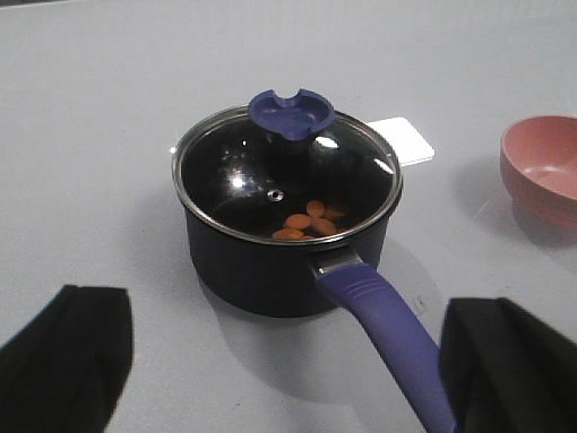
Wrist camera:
Identify the one closer to the camera: the pot at pixel [267, 271] or the handle at pixel [396, 344]. -> The handle
What distance is the spot at pixel [195, 163] from the camera at? -> Around 43 cm
Distance of the spot at pixel [67, 182] from the lens? -> Around 53 cm
which is nearer, the spot at pixel [197, 277] or the spot at pixel [138, 86] -> The spot at pixel [197, 277]
distance camera the spot at pixel [0, 309] -> Around 42 cm
What is the depth value of the spot at pixel [71, 417]? -> Around 8 cm
